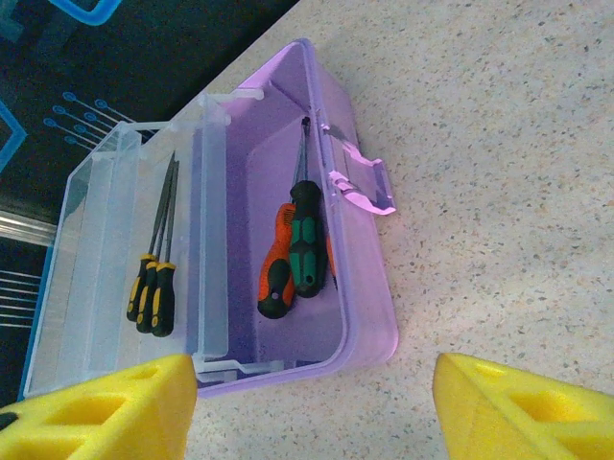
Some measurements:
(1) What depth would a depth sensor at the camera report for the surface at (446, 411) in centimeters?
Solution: ~8.5 centimetres
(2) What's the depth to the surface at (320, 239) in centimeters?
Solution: ~30.8 centimetres
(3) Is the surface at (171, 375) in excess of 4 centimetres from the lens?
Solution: Yep
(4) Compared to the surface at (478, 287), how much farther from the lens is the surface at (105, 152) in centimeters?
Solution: ~14.8 centimetres
